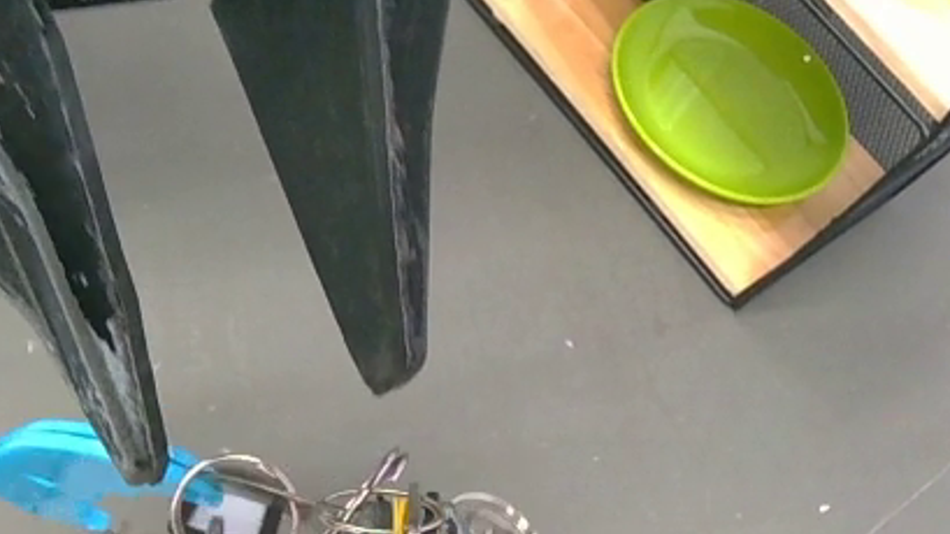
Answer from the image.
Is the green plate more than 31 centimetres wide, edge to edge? Nope.
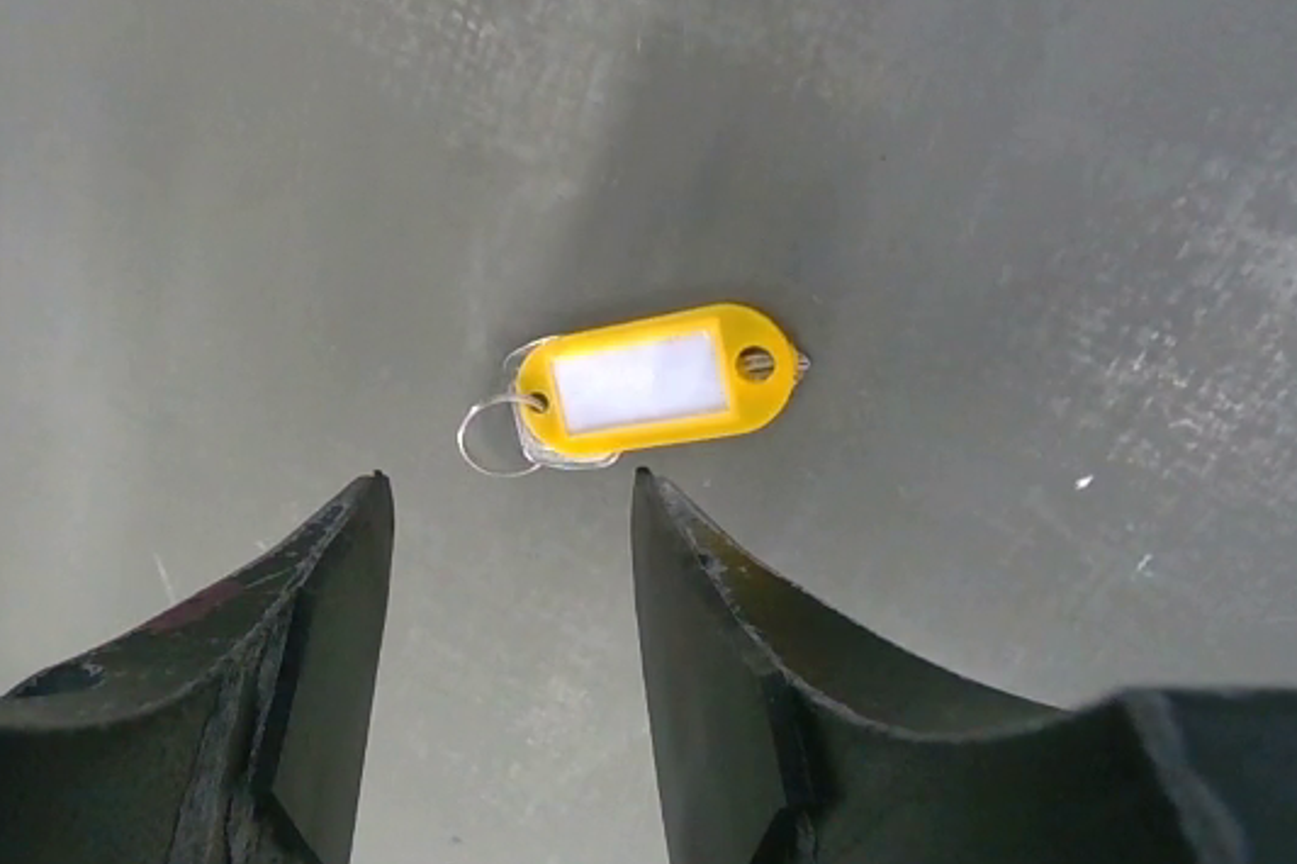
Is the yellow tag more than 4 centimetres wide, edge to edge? Nope.
